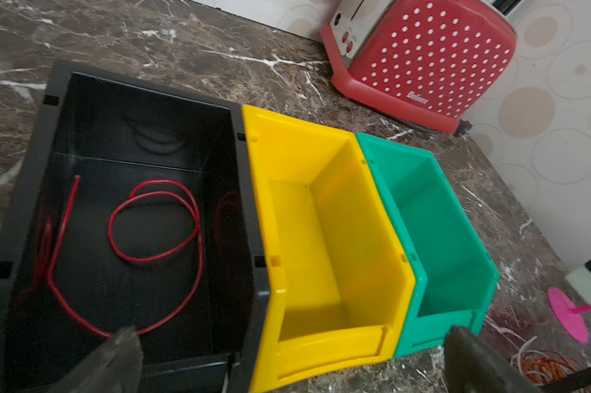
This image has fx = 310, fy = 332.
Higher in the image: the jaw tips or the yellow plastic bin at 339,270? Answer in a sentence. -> The yellow plastic bin at 339,270 is higher in the image.
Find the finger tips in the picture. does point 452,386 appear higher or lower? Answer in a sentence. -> Point 452,386 is lower in the picture.
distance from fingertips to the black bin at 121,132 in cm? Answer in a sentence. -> It measures 19.7 cm.
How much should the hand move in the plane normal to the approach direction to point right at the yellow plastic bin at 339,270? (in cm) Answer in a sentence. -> You'd move 4.5 cm to the right and 12.2 cm down.
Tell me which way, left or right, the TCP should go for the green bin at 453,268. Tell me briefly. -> Right for the green bin at 453,268.
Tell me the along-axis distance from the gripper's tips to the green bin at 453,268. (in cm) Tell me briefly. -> 18.3 cm ahead.
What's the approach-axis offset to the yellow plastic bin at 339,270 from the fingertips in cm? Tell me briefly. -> Around 15.6 cm forward.
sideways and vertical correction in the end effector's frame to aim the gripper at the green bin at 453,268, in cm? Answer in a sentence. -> To line the gripper up with the green bin at 453,268 in its own frame, it should move 16.9 cm to the right and 14.5 cm down.
